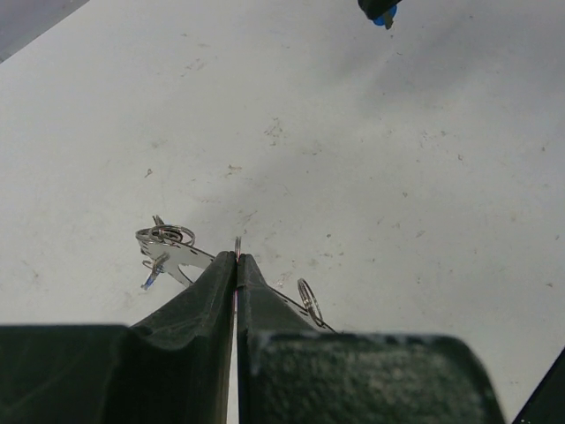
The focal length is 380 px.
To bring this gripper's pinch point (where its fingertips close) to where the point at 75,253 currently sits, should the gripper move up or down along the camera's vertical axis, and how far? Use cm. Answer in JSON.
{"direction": "down", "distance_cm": 2.5}

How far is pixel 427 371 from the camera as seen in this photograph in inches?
1.26

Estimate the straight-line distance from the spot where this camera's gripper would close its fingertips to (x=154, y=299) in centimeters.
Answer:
25.9

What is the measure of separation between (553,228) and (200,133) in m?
0.385

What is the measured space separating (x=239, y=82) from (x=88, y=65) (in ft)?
0.668

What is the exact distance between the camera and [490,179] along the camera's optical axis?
423 mm

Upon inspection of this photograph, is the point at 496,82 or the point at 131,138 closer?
the point at 131,138

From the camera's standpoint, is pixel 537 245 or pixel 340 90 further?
pixel 340 90

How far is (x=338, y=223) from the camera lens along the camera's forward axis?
0.404 meters

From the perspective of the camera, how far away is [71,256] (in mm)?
387

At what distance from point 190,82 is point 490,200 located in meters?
0.368

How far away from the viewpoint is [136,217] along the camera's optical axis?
1.325 feet

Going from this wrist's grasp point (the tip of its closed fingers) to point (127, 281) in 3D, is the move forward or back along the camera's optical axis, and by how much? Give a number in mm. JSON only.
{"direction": "forward", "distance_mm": 230}

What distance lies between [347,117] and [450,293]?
220mm

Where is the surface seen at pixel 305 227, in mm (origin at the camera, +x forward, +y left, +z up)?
(402, -24, -16)

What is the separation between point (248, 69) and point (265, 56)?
28 millimetres

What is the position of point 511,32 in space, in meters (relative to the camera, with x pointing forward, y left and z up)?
(0.499, -0.284, 0.224)

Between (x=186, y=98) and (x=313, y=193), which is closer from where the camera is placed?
(x=313, y=193)

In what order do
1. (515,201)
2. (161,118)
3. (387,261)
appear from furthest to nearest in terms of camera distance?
(161,118) → (515,201) → (387,261)

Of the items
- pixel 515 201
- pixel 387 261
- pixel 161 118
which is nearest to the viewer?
pixel 387 261

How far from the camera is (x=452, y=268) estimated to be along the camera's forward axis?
387 mm

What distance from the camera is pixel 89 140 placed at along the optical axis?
44.0 cm

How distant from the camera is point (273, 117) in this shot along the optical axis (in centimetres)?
45.2

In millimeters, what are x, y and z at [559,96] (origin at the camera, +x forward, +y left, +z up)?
(463, -316, 132)

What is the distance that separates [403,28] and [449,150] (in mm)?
182

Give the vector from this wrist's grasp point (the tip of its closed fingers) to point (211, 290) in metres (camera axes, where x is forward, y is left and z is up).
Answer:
(-0.048, 0.001, -0.002)

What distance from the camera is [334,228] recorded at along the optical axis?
0.402 meters
